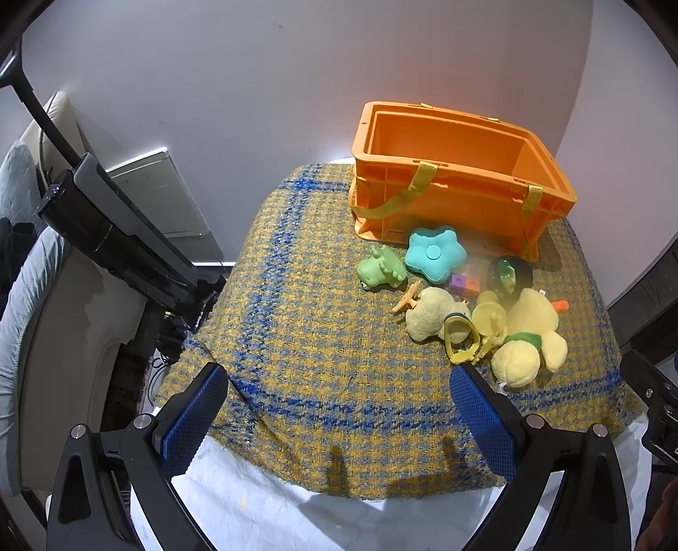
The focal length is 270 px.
<question>Looking at this photo, what's the depth of the woven yellow-and-blue plaid cloth at 323,323? A rough figure will do.</question>
<answer>32 centimeters from the camera.</answer>
<question>the depth at the white sheet at 270,513? A rough figure will do.</question>
<answer>Estimated at 18 centimeters.</answer>
<question>Looking at this photo, what's the depth of the plain pale wall at 252,77? A rough figure will do.</question>
<answer>43 centimeters from the camera.</answer>
<question>Is the spot at 494,186 further away from the camera than the spot at 382,227?</question>
<answer>nope</answer>
<question>Is the spot at 265,77 or is the spot at 418,169 the farther one from the camera?</question>
<answer>My answer is the spot at 265,77.</answer>
<question>please estimate depth for the spot at 553,273
A rough figure will do.</question>
<answer>32 centimeters.</answer>
<question>camera to the spot at 135,128 distance pls
A rough figure will do.</question>
<answer>About 50 centimeters from the camera.</answer>
<question>Estimate depth: the spot at 382,324. A rough figure will do.</question>
<answer>Maybe 31 centimeters.</answer>
